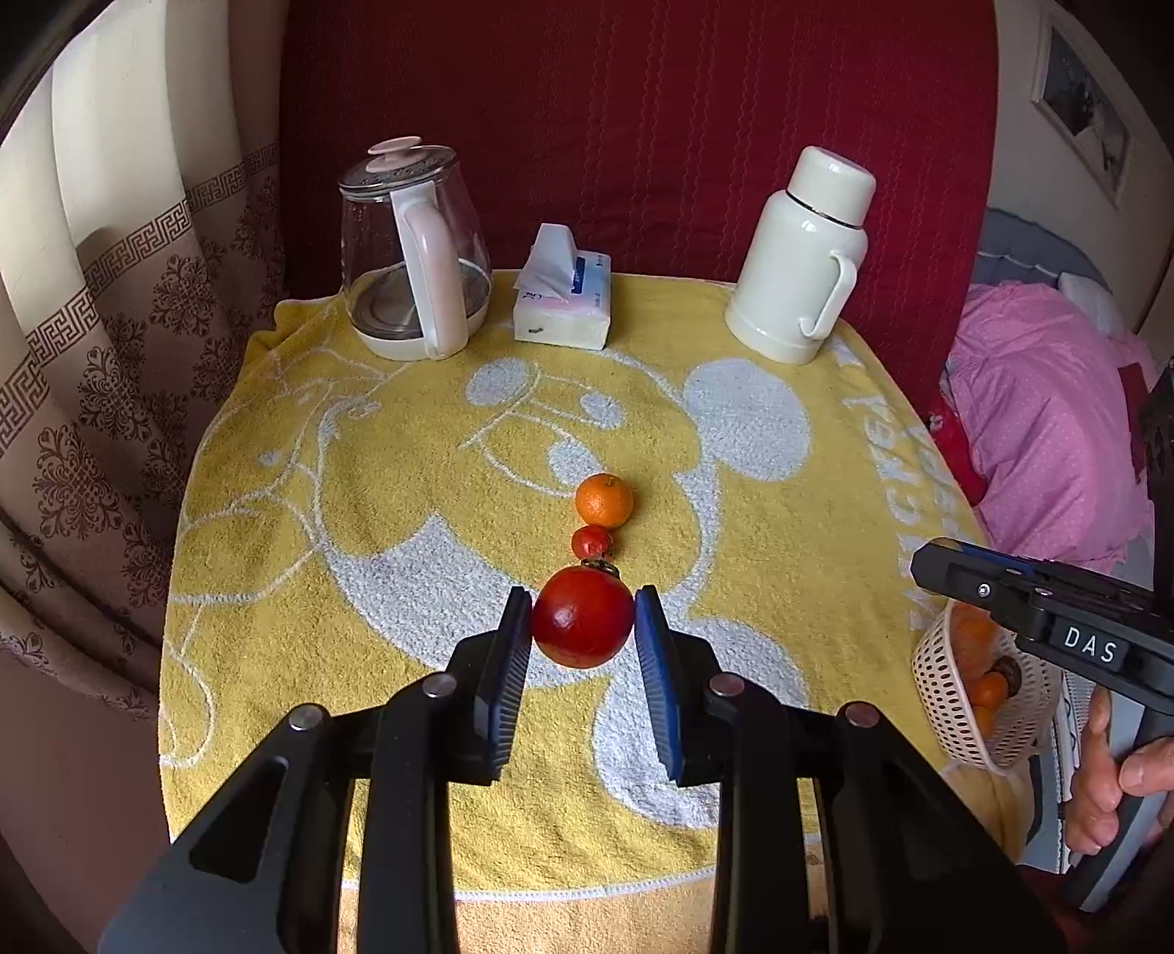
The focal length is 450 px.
**Can the hand, opened 40 millimetres, get around the red tomato at (580,621)? (Y/N)**
Y

**Of the tissue pack and the small red fruit at (588,541), which lies nearer to the camera? Answer in a sentence.**
Of the tissue pack and the small red fruit at (588,541), the lower depth value goes to the small red fruit.

**What's the 3D distance the red tomato at (580,621) to the small red fruit at (588,541)? Answer in a sentence.**
The distance separating the red tomato at (580,621) and the small red fruit at (588,541) is roughly 184 millimetres.

